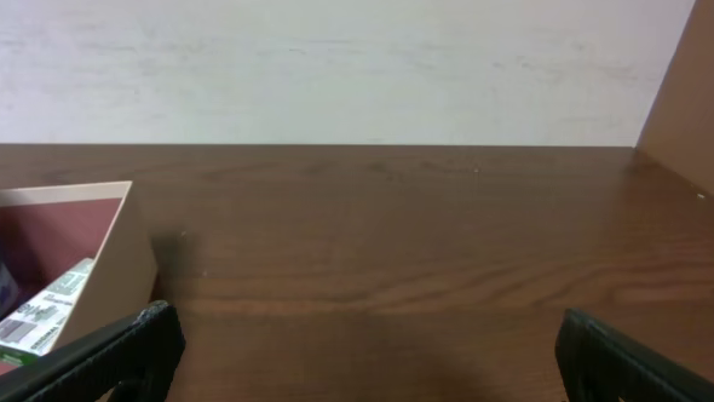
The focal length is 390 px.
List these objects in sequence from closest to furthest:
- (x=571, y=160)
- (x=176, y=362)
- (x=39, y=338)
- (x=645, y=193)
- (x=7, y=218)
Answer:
(x=176, y=362)
(x=39, y=338)
(x=7, y=218)
(x=645, y=193)
(x=571, y=160)

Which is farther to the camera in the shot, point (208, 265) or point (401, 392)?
point (208, 265)

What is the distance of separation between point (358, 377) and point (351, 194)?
25.5 centimetres

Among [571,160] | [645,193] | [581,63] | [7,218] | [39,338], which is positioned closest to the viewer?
[39,338]

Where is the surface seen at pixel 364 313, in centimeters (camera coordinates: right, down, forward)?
(0.7, 9.3, 32.9)

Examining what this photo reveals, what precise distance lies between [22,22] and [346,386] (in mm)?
584

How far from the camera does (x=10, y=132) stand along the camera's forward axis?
22.08 inches

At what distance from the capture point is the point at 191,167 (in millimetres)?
538

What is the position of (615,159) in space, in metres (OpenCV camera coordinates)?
(0.420, -0.068, 0.626)

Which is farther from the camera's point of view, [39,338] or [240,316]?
[240,316]

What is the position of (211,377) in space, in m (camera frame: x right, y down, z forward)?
(-0.101, 0.122, 0.274)

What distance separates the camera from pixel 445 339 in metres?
0.309

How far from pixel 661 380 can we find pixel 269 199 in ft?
1.455

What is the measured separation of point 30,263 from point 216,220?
160mm

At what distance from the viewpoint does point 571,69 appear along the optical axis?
579 millimetres

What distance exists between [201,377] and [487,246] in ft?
0.960

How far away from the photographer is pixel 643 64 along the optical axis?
585 mm

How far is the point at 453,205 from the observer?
1.583ft

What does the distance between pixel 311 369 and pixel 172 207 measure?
27.2cm

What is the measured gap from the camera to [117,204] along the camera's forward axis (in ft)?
1.039

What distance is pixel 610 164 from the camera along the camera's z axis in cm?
60.7

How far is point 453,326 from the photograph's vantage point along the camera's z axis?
1.053 feet
